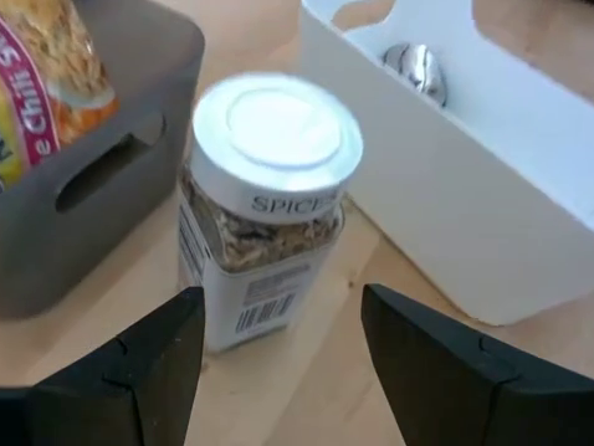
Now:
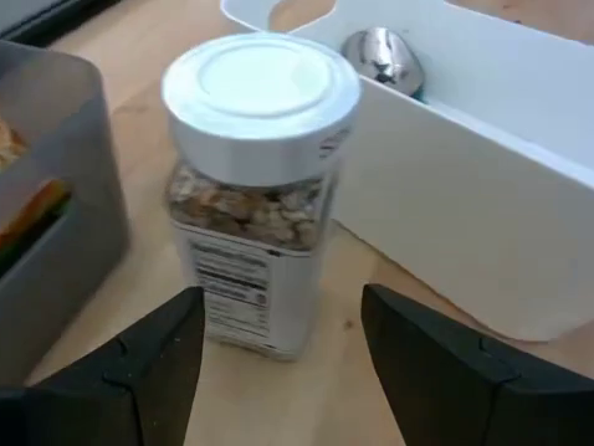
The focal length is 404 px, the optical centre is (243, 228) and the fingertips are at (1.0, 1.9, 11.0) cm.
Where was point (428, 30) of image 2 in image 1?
[457, 56]
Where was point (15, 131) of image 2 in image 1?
[103, 64]
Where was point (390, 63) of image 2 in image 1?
[423, 80]
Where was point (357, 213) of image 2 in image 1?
[371, 197]
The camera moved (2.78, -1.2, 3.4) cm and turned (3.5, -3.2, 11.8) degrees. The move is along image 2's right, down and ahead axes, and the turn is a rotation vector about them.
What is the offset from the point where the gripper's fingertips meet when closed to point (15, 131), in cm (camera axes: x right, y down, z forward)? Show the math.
Match in image 1: (103, 64)
Lens distortion: small
Without the rotation = (103, 64) rotated by (-3.5, 3.2, -11.8) degrees = (104, 123)
Shift in x = 104 - 15 = 89 px
Pixels from centre = 104 - 243 = -139 px
Depth = (focal length · move right - pixels from centre · move ahead) / shift = (404 · 2.78 - (-139) · 3.4) / 89 = (1123.12 - (-472.6)) / 89 = 1595.72 / 89 = 17.9 cm
Right of the camera = (x - centre x) · depth / focal length = (15 - 243) · 17.9 / 404 = -10.1 cm
Down from the camera = (y - centre y) · depth / focal length = (131 - 228) · 17.9 / 404 = -4.3 cm
Offset = (right, down, depth) - fingertips = (-10.1, -4.3, 17.9) - (1.0, 1.9, 11.0) = (-11.1, -6.2, 6.9) cm
Would closing now pinch that exact spot? no
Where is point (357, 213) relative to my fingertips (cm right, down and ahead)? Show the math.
Match in image 1: (371, 197)
Lens distortion: small
Without the rotation = (371, 197) rotated by (-3.5, 3.2, -11.8) degrees = (389, 193)
Shift in x = 389 - 357 = 32 px
Pixels from centre = 389 - 243 = 146 px
Depth = (focal length · move right - pixels from centre · move ahead) / shift = (404 · 2.78 - 146 · 3.4) / 32 = (1123.12 - 496.4) / 32 = 626.72 / 32 = 19.6 cm
Right of the camera = (x - centre x) · depth / focal length = (357 - 243) · 19.6 / 404 = 5.5 cm
Down from the camera = (y - centre y) · depth / focal length = (213 - 228) · 19.6 / 404 = -0.7 cm
Offset = (right, down, depth) - fingertips = (5.5, -0.7, 19.6) - (1.0, 1.9, 11.0) = (4.5, -2.6, 8.6) cm
Would closing now pinch that exact spot? no
